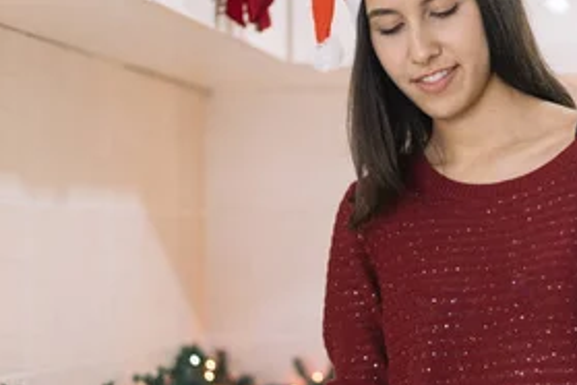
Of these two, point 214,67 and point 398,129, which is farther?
point 214,67

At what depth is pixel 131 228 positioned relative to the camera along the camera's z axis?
282cm

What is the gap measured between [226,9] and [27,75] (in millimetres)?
302

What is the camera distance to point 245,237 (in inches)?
127

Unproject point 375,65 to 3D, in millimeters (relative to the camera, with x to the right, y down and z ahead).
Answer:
(90, -132, 1706)

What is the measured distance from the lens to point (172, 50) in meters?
2.58

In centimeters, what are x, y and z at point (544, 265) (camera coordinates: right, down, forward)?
(24, 7, 155)

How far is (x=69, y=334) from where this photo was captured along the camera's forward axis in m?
2.53

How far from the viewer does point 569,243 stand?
1.54 meters

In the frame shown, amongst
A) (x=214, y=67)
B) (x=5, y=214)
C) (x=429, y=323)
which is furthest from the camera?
(x=214, y=67)

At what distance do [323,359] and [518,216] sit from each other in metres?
1.62

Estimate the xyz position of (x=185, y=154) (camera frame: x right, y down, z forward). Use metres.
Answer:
(-0.20, -0.07, 3.13)

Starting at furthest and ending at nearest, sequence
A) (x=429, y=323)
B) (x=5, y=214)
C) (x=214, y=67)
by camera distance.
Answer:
(x=214, y=67), (x=5, y=214), (x=429, y=323)

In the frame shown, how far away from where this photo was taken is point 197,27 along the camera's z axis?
228 centimetres

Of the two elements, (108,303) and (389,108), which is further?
(108,303)

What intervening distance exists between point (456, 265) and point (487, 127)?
5.9 inches

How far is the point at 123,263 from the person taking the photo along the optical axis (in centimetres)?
277

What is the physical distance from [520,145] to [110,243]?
1210mm

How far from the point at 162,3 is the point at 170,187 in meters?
1.03

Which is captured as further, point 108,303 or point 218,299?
point 218,299

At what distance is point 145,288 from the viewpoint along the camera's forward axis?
289 centimetres

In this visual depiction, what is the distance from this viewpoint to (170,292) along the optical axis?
3022 mm

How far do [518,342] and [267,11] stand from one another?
109 cm
